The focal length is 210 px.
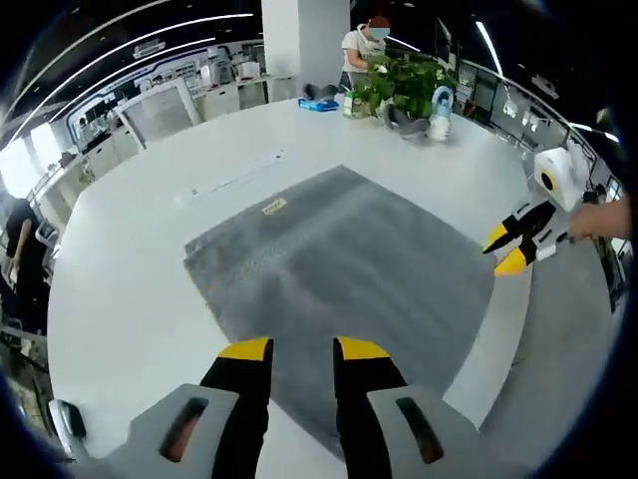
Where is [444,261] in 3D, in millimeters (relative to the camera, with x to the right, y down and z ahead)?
(186, 27, 257)

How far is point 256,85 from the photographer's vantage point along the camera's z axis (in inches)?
111.45

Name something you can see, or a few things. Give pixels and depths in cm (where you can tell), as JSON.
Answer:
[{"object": "spray bottle", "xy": [441, 111], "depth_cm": 50.9}, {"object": "grey towel", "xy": [339, 259], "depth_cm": 25.8}, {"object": "white table", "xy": [130, 299]}]

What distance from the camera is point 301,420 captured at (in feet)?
0.463

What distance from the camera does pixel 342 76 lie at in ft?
3.926

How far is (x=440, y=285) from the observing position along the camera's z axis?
0.232 metres

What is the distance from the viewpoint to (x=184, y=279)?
240 millimetres

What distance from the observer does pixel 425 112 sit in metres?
0.504

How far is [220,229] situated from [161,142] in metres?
0.707

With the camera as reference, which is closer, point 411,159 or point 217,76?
point 411,159

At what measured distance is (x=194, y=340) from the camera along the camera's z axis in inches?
7.45

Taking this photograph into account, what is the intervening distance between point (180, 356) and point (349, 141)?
0.584 metres

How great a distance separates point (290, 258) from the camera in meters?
0.260

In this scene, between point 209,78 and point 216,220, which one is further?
point 209,78

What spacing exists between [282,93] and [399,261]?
361.3 centimetres

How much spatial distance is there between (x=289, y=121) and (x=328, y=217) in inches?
20.47

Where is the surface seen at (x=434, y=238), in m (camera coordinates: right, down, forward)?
(0.186, -0.007, 0.286)

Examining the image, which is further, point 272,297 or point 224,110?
point 224,110
